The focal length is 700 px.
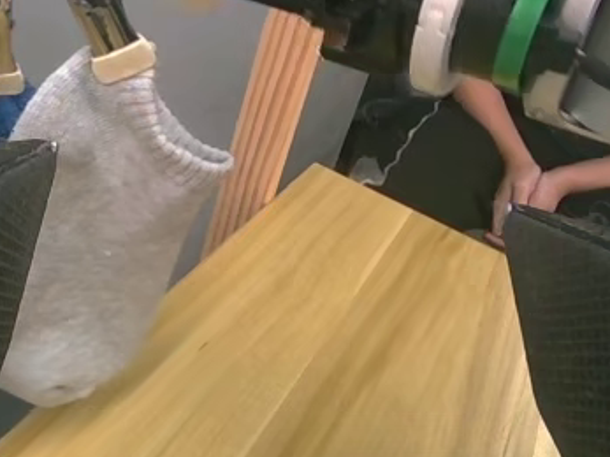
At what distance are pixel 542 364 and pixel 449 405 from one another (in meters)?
0.359

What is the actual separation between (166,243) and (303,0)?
0.117 m

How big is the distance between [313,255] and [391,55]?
0.349m

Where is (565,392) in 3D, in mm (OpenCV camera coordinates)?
(32, 20, 93)

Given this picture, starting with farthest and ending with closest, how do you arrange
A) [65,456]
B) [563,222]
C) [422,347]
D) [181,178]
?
[422,347] → [65,456] → [181,178] → [563,222]

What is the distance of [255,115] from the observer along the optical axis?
21.72 inches

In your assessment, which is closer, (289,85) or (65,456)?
(65,456)

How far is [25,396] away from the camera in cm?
31.4

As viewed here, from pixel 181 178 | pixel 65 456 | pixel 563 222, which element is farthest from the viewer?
pixel 65 456

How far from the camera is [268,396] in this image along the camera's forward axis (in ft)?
1.377

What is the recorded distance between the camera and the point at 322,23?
211 mm

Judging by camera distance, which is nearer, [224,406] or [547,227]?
[547,227]

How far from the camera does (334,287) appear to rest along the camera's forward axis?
0.523 metres

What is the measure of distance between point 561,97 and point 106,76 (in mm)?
134

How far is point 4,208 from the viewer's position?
0.248ft

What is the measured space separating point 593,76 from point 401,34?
0.053 meters

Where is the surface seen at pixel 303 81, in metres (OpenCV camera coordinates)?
(-0.003, -0.112, 0.528)

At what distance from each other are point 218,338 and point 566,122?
0.295 meters

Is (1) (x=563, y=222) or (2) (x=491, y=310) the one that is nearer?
(1) (x=563, y=222)

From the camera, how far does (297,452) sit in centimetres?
39.1

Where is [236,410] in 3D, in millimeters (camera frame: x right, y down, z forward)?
(-41, 102, 406)

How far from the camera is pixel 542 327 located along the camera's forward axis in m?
0.100

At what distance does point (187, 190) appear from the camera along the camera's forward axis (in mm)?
253
